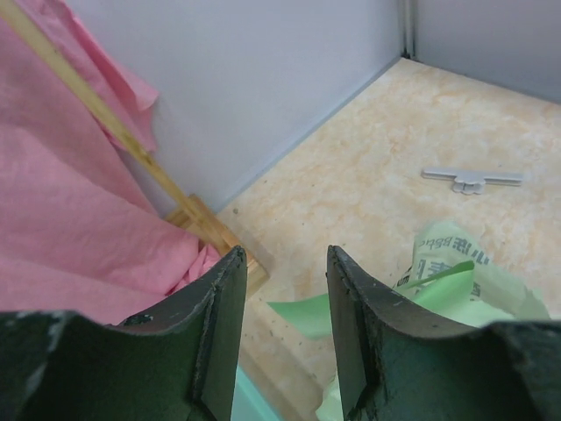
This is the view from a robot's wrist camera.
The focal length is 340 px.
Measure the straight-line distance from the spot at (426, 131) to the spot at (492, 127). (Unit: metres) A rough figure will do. It's about 0.11 metres.
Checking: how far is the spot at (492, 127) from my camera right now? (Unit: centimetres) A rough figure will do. The camera is 61 centimetres from the spot at (492, 127).
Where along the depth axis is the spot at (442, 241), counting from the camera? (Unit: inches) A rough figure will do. I'd say 12 inches.
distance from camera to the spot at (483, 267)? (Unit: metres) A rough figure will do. 0.30 metres, roughly.
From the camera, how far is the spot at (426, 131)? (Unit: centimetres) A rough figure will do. Depth: 66 centimetres.
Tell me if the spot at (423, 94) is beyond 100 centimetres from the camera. nope
